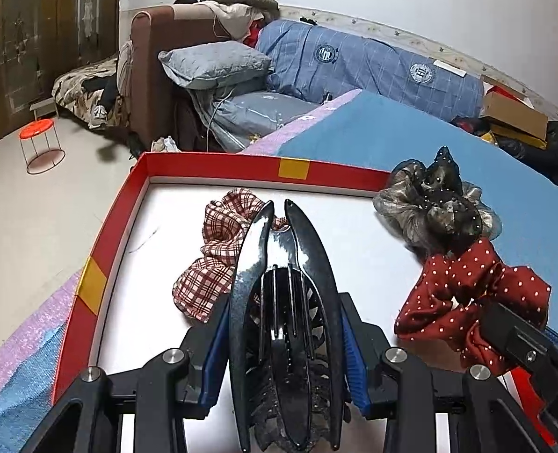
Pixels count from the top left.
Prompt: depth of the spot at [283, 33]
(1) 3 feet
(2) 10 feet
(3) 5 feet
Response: 3

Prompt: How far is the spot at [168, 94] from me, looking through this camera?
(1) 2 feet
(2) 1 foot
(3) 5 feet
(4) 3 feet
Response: 3

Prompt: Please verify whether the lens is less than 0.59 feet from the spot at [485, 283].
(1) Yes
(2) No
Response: 1

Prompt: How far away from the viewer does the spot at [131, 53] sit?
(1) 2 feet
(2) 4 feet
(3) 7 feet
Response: 2

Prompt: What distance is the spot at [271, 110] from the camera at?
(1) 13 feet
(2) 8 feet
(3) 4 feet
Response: 3

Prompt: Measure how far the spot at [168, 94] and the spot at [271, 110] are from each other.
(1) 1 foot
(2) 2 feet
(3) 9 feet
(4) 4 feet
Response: 2

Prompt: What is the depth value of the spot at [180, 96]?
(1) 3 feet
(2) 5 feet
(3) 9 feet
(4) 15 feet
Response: 2

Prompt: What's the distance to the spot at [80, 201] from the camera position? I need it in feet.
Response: 4 feet

